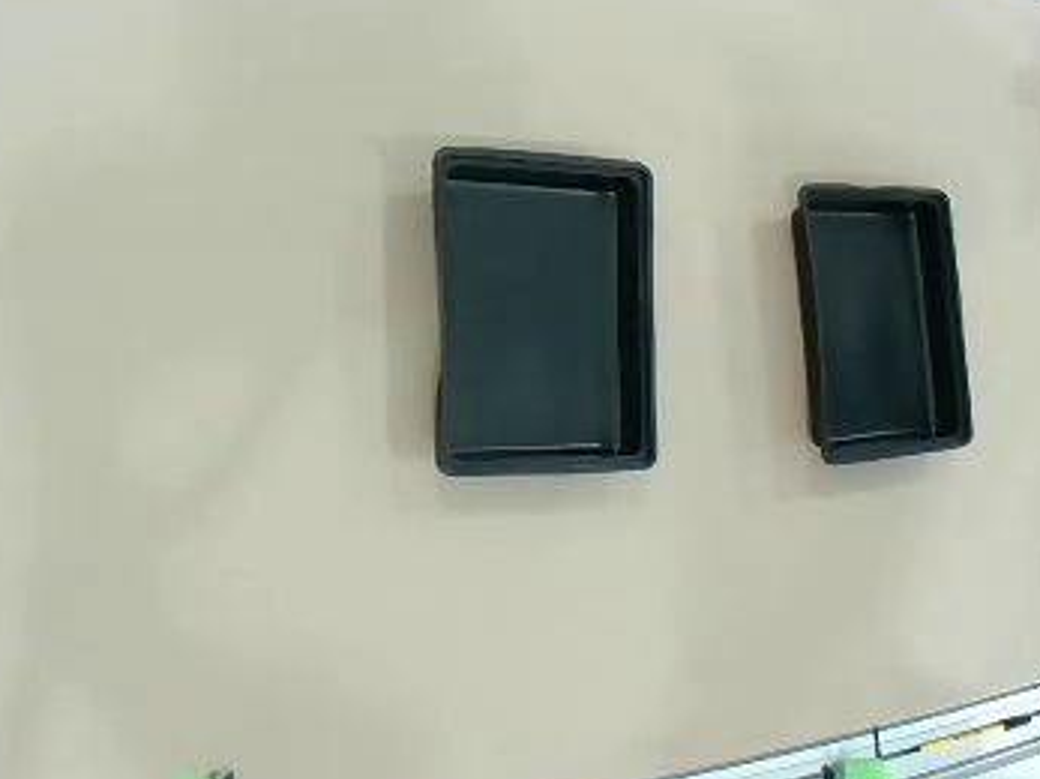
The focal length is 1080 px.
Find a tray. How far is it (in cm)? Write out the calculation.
Pixel: (546, 370)
Opposite edges: (543, 155), (547, 470)
Size in the image = sqrt((547 - 543)**2 + (470 - 155)**2) = 315 px
True size ~ 19.0 cm
Distance = focal length * true size / size in the image = 1080 * 19.0 / 315 = 65.1 cm
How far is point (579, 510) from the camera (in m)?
0.672
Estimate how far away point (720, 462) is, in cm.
70.9
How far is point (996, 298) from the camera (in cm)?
79.9
